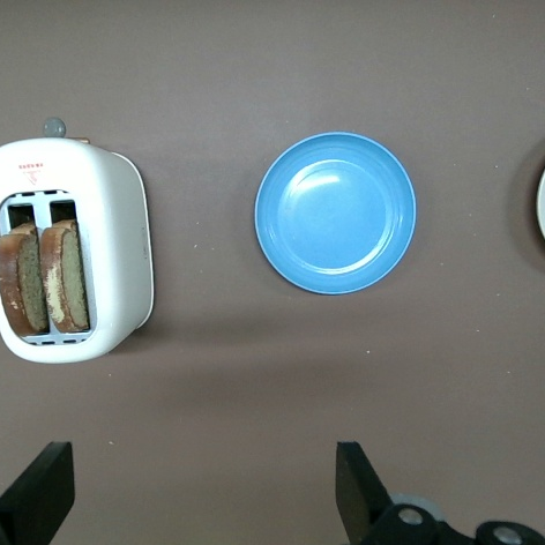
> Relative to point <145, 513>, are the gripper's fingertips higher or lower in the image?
Higher
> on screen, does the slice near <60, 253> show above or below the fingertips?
Above
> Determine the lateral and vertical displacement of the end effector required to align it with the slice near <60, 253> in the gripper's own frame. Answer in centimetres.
Left 14.1 centimetres / up 6.7 centimetres
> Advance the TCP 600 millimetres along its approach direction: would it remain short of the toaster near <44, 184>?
No
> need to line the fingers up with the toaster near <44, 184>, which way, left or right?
Left
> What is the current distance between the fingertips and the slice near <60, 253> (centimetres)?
27.8 centimetres
